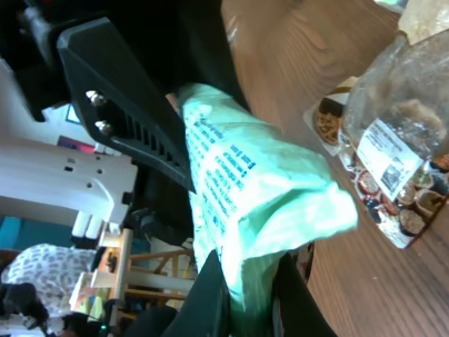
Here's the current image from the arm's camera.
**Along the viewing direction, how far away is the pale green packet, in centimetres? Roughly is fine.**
6 cm

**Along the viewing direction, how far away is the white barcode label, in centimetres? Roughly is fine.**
25 cm

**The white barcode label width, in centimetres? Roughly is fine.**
5 cm

